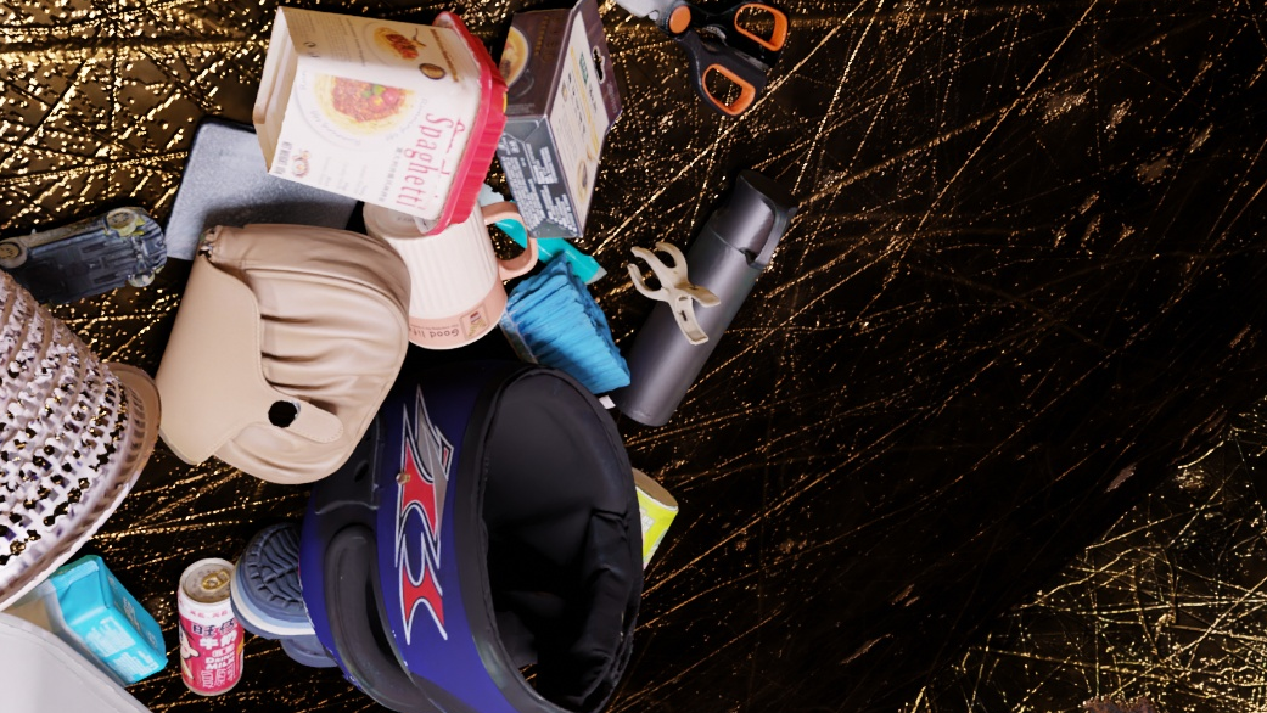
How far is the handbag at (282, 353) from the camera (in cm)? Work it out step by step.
Endpoints: (282, 223), (282, 484)
Actual size ≈ 17.4 cm
Apparent size = 484 − 223 = 261 px
Focal length ≈ 1120 px
Depth = focal length × actual size / apparent size = 1120 × 17.4 / 261 = 74.7 cm
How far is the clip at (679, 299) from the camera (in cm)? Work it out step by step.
Endpoints: (629, 263), (707, 342)
Actual size ≈ 9.4 cm
Apparent size = √((707 − 629)² + (342 − 263)²) = 111 px
Depth = focal length × actual size / apparent size = 1120 × 9.4 / 111 = 94.8 cm
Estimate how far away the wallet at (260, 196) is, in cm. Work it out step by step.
Endpoints: (173, 202), (356, 202)
Actual size ≈ 11.9 cm
Apparent size = 356 − 173 = 183 px
Depth = focal length × actual size / apparent size = 1120 × 11.9 / 183 = 72.8 cm
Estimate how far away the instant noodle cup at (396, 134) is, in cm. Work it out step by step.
Endpoints: (253, 119), (505, 119)
Actual size ≈ 15.2 cm
Apparent size = 505 − 253 = 252 px
Depth = focal length × actual size / apparent size = 1120 × 15.2 / 252 = 67.6 cm
